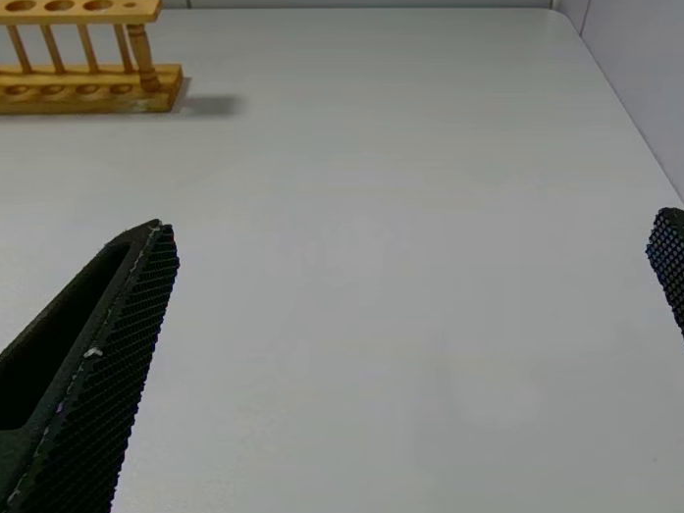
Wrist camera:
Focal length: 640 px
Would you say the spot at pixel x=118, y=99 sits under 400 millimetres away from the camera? no
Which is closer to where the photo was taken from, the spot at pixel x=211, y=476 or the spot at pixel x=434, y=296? the spot at pixel x=211, y=476
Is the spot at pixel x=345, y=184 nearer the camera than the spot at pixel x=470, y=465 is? no
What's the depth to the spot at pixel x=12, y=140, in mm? 506 millimetres
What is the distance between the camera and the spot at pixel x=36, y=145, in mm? 503 millimetres
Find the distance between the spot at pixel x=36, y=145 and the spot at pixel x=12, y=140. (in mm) 21 millimetres
